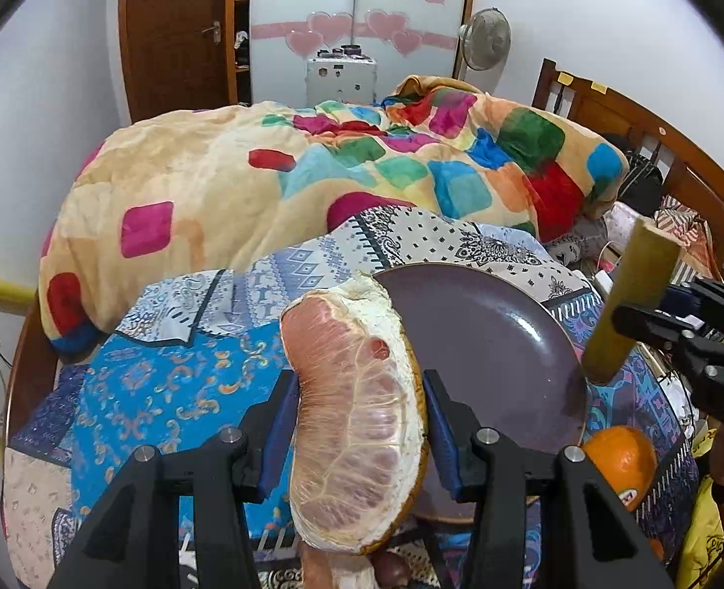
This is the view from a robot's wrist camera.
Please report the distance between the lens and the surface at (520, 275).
roughly 260 millimetres
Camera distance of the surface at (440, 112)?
roughly 727 millimetres
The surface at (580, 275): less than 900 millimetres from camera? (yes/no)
yes
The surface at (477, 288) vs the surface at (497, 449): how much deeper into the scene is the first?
roughly 170 millimetres
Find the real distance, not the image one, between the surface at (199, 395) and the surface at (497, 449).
roughly 181 millimetres
